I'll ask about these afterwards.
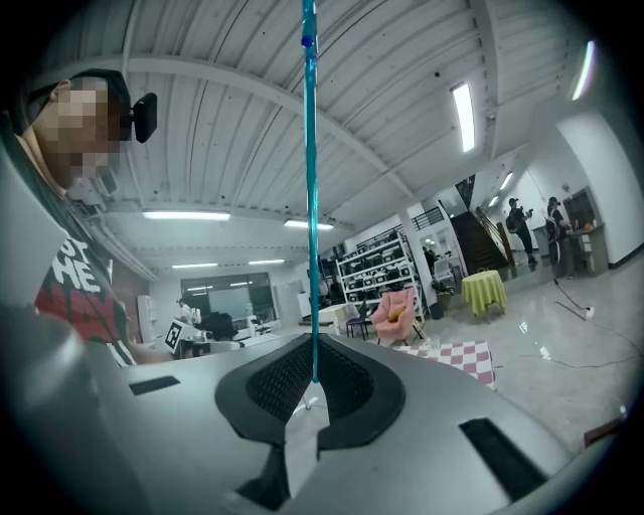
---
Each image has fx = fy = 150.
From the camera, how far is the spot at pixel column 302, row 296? 5.97m.
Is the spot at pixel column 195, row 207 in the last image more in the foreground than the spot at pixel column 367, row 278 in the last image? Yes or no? Yes.
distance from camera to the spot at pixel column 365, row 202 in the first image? 3.31m.
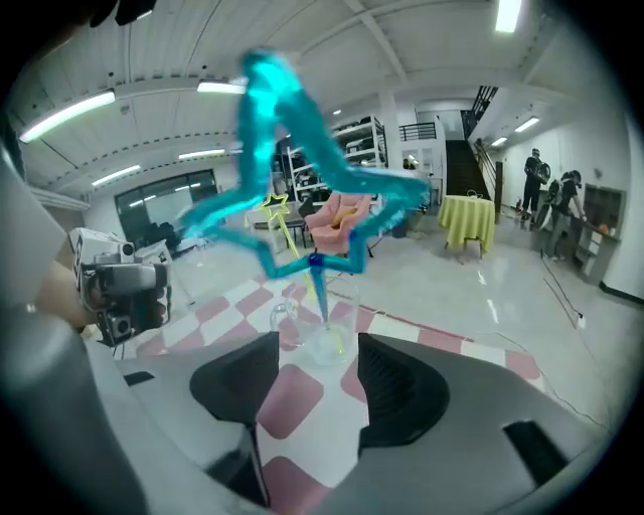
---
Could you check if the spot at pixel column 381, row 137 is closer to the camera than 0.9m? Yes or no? No.
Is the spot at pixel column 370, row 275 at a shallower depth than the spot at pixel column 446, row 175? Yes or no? Yes.
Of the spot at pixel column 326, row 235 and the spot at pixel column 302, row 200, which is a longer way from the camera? The spot at pixel column 302, row 200.
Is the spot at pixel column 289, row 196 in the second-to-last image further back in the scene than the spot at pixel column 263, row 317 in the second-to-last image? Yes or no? No.
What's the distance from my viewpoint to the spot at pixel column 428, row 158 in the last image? 5.41m.
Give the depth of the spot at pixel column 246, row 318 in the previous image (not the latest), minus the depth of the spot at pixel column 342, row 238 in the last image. 3.34m.
